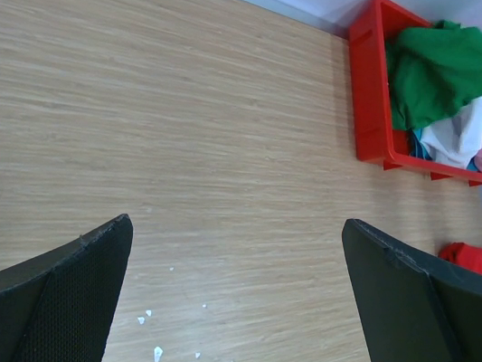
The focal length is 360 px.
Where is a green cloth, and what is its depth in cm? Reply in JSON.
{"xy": [444, 65], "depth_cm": 57.6}
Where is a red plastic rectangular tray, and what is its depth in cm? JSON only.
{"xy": [380, 144], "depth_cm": 55.4}
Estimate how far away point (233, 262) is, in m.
0.445
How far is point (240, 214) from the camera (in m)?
0.463
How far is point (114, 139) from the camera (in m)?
0.395
